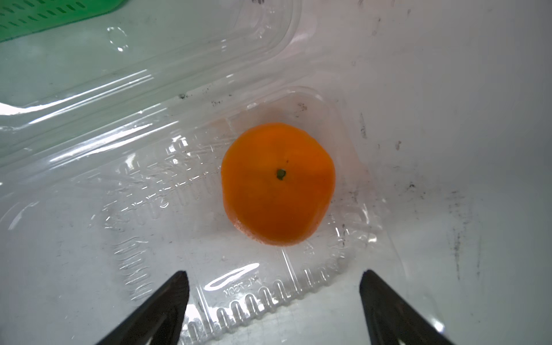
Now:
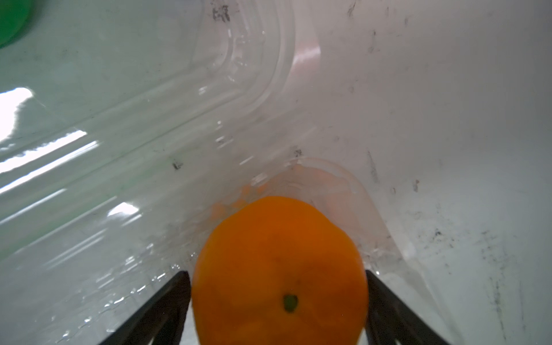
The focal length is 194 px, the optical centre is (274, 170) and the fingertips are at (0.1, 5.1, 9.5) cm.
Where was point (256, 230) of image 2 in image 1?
[265, 130]
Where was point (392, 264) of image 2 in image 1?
[368, 202]
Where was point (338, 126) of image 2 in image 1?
[339, 90]
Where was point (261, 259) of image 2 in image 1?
[266, 146]
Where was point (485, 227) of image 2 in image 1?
[454, 188]
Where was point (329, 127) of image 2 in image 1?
[332, 90]
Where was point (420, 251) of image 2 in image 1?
[394, 197]
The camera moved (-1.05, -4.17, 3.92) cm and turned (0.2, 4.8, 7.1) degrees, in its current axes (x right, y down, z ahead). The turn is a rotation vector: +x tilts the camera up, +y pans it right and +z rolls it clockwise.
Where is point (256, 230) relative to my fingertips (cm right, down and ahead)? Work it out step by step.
In image 1: (265, 130)
Lens distortion: small, but non-square pixels can throw off triangulation
Estimated depth ≈ 7.5 cm
Right of the camera = (x - centre x) * depth / focal length = (256 - 274) * 7.5 / 194 = -0.7 cm
Down from the camera = (y - centre y) * depth / focal length = (230 - 170) * 7.5 / 194 = 2.3 cm
Offset = (right, down, depth) - fingertips = (-0.7, 2.3, 7.5) - (0.1, 5.1, 9.5) = (-0.8, -2.8, -2.0) cm
Between the fingers? no
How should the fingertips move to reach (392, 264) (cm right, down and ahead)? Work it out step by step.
In image 1: (368, 202)
Lens distortion: small
With the camera's turn undone = (368, 202) rotated by (-0.2, -4.8, -7.1) degrees = (352, 191)
Parallax in y = 191 - 264 = -73 px
Pixels from centre = 191 - 170 = 21 px
Depth = (focal length * move down - pixels from centre * move ahead) / parallax = (194 * (-4.17) - 21 * 3.92) / (-73) = (-808.98 - 82.32) / (-73) = -891.3 / (-73) = 12.2 cm
Right of the camera ≈ 7.4 cm
Down from the camera ≈ 5.5 cm
Offset = (right, down, depth) - fingertips = (7.4, 5.5, 12.2) - (0.1, 5.1, 9.5) = (7.3, 0.4, 2.7) cm
Between the fingers? no
